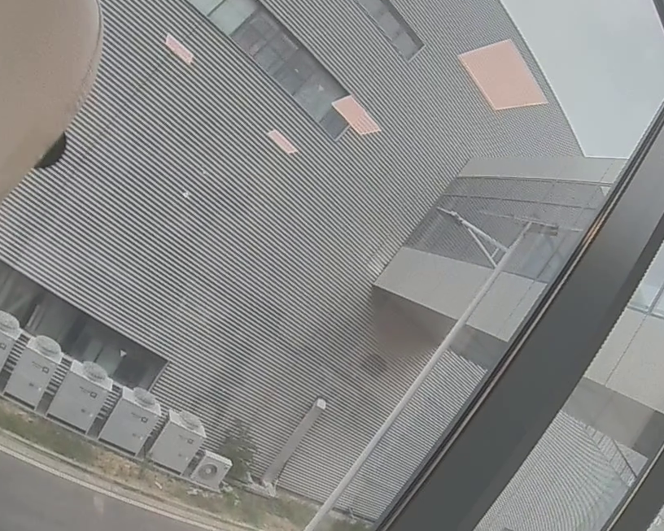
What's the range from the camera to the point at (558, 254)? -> 945 mm
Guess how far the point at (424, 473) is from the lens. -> 845 mm
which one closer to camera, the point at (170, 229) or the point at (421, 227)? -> the point at (170, 229)
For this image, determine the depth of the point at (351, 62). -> 686 mm
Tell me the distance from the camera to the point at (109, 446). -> 602 mm
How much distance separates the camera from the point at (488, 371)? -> 901 mm
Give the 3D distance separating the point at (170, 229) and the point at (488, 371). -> 724 mm
